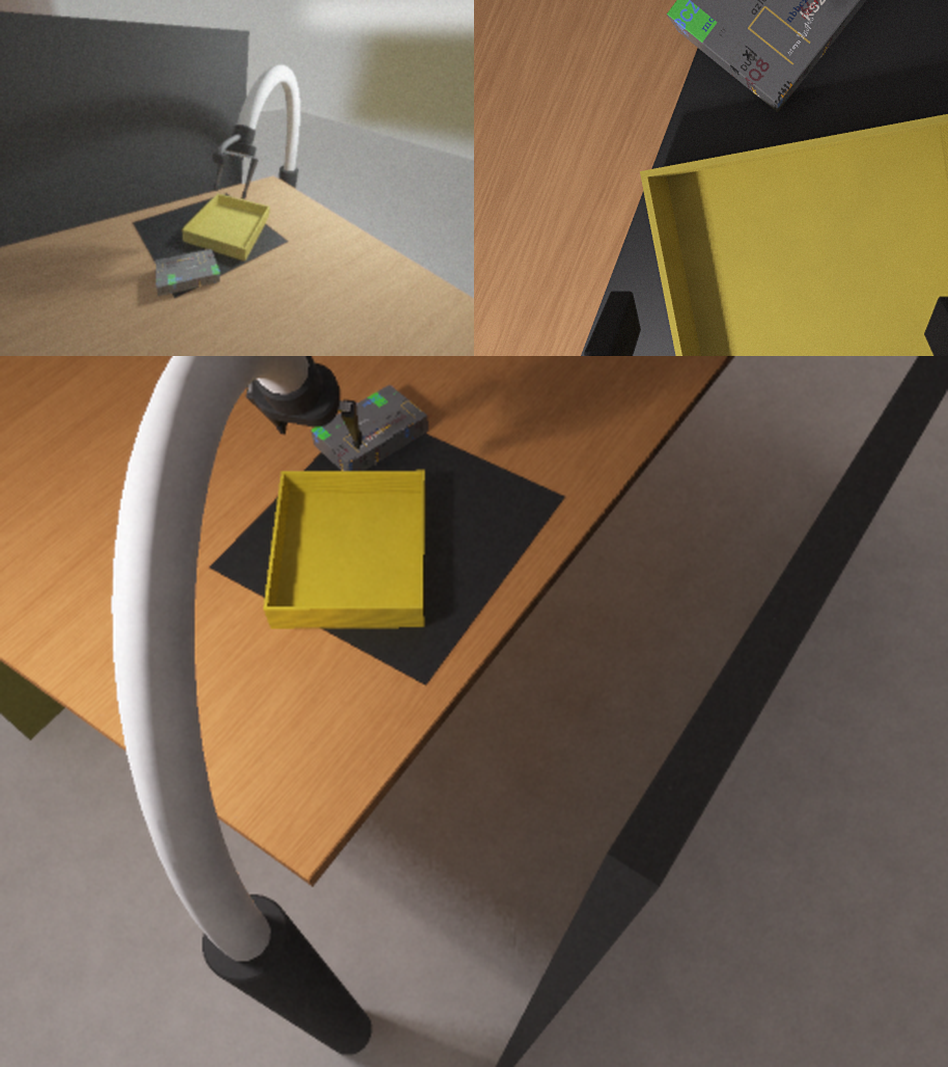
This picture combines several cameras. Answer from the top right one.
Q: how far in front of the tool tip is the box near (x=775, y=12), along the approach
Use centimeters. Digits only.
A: 17.9
